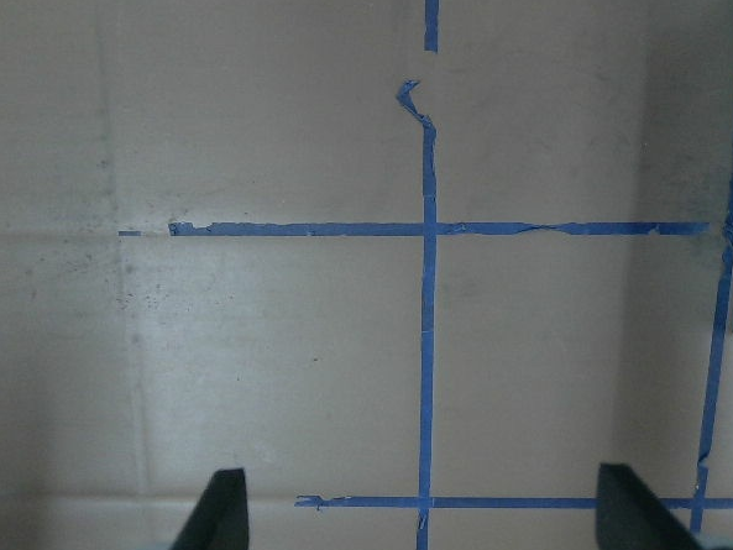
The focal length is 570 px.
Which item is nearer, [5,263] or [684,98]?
[684,98]

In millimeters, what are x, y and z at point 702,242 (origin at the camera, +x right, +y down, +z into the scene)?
(269, -26, 449)

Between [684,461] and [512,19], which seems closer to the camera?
[512,19]

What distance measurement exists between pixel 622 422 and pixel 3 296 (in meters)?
0.53

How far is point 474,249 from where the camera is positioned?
1.505 feet

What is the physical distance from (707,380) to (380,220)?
12.01 inches

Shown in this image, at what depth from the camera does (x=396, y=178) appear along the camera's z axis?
1.479 ft

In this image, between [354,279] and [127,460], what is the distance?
0.851 ft

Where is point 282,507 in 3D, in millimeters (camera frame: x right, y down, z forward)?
(-75, 207, 513)

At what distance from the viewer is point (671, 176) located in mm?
440

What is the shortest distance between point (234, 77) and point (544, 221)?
26.8cm

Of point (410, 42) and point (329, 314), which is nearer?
point (410, 42)

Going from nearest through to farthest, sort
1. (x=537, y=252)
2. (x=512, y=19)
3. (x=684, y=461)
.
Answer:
(x=512, y=19), (x=537, y=252), (x=684, y=461)

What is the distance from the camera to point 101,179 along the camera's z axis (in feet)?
1.51

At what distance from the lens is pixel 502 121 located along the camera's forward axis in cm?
43.8

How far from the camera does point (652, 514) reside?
118mm

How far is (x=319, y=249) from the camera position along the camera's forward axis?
464mm

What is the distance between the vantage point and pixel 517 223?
0.45 m

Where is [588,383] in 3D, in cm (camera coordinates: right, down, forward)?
(18.7, 9.2, 47.7)

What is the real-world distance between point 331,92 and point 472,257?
171 mm

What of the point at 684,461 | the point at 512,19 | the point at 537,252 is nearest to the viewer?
the point at 512,19

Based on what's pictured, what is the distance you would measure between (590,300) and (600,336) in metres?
0.03

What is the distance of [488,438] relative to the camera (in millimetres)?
490
